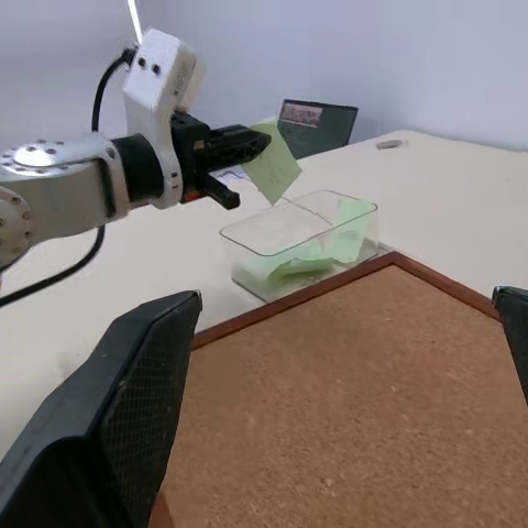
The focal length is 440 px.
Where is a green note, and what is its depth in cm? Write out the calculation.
Position in the image: (274, 164)
Opposite edges: (246, 173), (289, 151)
Span in pixels = sqrt((289 - 246)**2 + (173 - 151)**2) = 48 px
Physical span ~ 4.5 cm
Depth = focal length * physical span / span in pixels = 440 * 4.5 / 48 = 41.2 cm
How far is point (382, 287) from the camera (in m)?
0.392
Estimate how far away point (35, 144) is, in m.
0.266
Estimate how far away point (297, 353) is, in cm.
32.5
